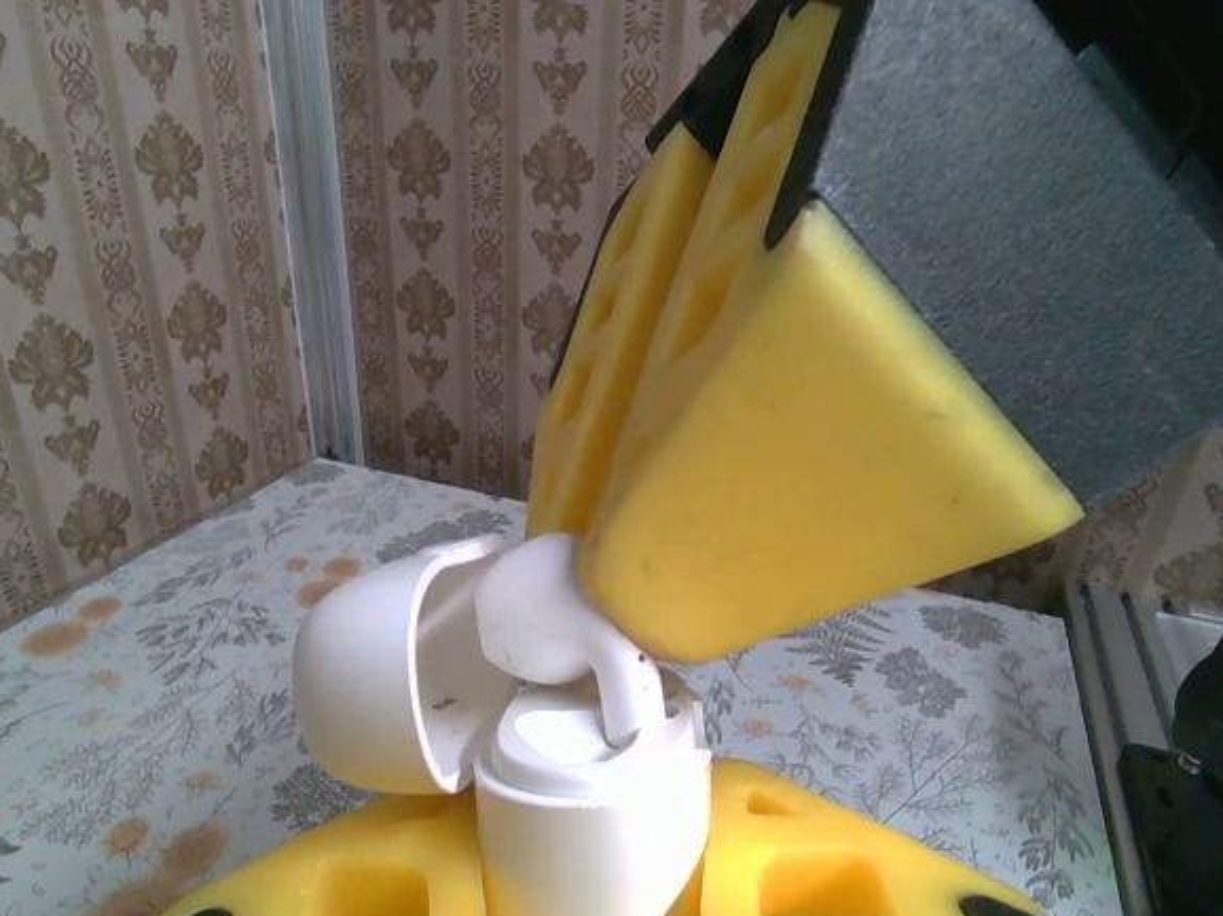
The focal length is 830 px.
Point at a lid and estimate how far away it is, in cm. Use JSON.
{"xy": [398, 697], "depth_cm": 6.5}
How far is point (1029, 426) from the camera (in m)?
0.064
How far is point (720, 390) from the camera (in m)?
0.065
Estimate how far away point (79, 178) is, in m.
0.606
